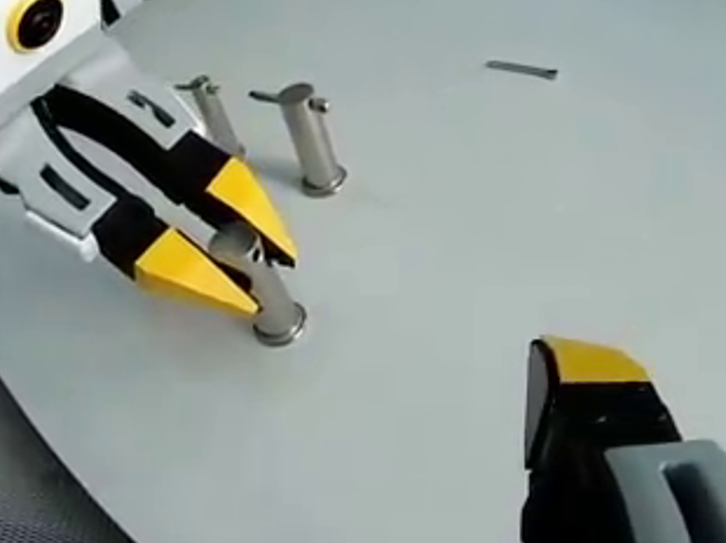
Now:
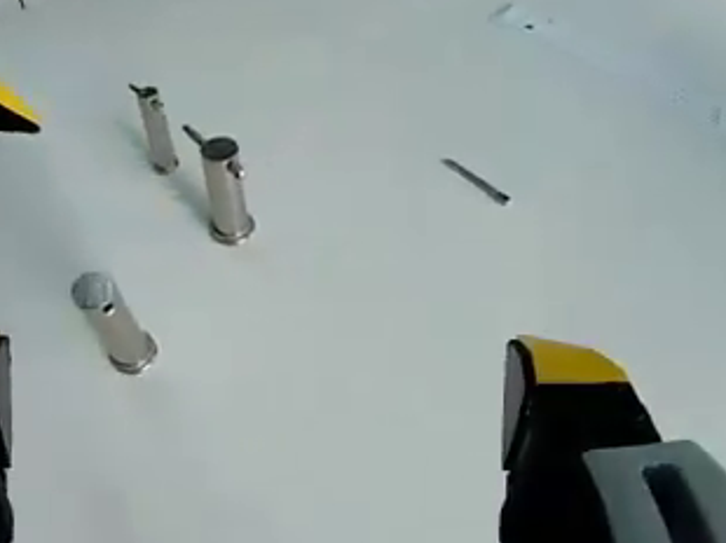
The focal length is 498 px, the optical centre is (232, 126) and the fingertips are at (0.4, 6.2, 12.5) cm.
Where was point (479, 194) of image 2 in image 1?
[529, 78]
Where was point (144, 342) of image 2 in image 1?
[292, 310]
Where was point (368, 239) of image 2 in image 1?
[453, 143]
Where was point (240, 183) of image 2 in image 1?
[323, 122]
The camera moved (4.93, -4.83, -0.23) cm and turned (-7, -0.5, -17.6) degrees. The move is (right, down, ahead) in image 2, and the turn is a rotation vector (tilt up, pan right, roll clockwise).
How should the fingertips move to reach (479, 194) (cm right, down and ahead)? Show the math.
Match in image 1: (529, 78)
Lens distortion: large, but it has little effect on this depth
With the camera's turn undone = (529, 78) rotated by (7, 0.5, 17.6) degrees = (547, 111)
Disparity in y = 111 − 194 = -83 px
Pixels from centre = 111 − 126 = -15 px
Depth = (focal length × move down − pixels from centre × move ahead) / disparity = (498 × (-4.83) − (-15) × (-0.23)) / (-83) = (-2405.34 − 3.45) / (-83) = -2408.79 / (-83) = 29.0 cm
Right of the camera ≈ 15.9 cm
Down from the camera ≈ 4.4 cm
Offset = (right, down, depth) − fingertips = (15.9, 4.4, 29.0) − (0.4, 6.2, 12.5) = (15.5, -1.8, 16.5) cm
Between the fingers? no
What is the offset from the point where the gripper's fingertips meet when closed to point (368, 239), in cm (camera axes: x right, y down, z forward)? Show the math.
Match in image 1: (453, 143)
Lens distortion: large, but it has little effect on this depth
With the camera's turn undone = (453, 143) rotated by (7, 0.5, 17.6) degrees = (451, 150)
Disparity in y = 150 − 239 = -89 px
Pixels from centre = 150 − 126 = 24 px
Depth = (focal length × move down − pixels from centre × move ahead) / disparity = (498 × (-4.83) − 24 × (-0.23)) / (-89) = (-2405.34 − (-5.52)) / (-89) = -2399.82 / (-89) = 27.0 cm
Right of the camera ≈ 7.7 cm
Down from the camera ≈ 6.5 cm
Offset = (right, down, depth) − fingertips = (7.7, 6.5, 27.0) − (0.4, 6.2, 12.5) = (7.3, 0.3, 14.5) cm
Between the fingers? no
